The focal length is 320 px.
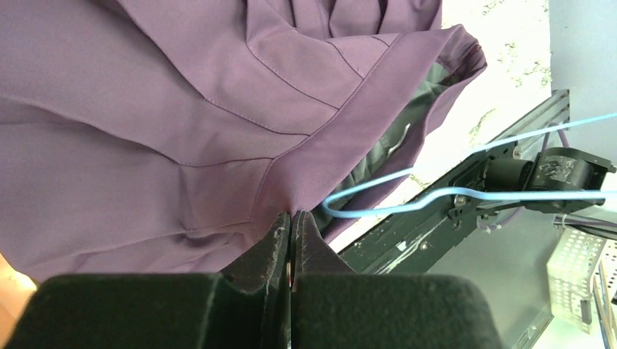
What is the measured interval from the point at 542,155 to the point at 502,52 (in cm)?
18.6

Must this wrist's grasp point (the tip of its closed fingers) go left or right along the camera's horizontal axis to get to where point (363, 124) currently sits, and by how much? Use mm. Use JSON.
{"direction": "right", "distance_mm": 48}

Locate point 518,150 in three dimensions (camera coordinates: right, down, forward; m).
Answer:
(0.371, -0.050, 0.559)

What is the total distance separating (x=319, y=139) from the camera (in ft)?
0.779

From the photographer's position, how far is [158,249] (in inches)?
9.13

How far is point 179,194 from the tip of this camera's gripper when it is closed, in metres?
0.124

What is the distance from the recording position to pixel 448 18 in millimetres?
423

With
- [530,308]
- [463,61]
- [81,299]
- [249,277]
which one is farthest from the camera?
[530,308]

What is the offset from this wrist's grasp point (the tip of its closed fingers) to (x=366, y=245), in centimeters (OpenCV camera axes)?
(7.8, 6.8, 25.5)

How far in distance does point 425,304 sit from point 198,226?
0.750 feet

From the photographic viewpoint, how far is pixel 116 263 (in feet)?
0.711

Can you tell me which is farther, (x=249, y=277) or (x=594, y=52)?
(x=594, y=52)

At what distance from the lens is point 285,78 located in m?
0.246

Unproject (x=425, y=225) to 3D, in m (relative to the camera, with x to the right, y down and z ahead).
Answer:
(0.168, 0.070, 0.465)

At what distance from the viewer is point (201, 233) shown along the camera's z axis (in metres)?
0.238

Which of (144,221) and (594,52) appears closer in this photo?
(144,221)

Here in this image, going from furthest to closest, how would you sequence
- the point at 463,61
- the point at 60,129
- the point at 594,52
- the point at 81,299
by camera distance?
the point at 594,52 → the point at 463,61 → the point at 60,129 → the point at 81,299

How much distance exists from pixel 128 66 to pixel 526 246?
77.6 centimetres

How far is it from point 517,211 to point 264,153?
587mm

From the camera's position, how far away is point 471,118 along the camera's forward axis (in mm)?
488

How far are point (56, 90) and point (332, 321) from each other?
0.714 feet

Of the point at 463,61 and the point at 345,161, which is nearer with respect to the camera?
the point at 345,161

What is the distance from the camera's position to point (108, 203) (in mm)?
207

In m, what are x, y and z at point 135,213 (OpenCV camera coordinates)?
(-0.121, 0.024, 0.216)

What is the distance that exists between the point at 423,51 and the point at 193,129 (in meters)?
0.204

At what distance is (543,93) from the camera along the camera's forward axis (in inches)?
24.08

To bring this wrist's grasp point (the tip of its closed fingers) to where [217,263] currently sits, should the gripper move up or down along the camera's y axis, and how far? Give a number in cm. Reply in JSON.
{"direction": "down", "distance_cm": 5.3}
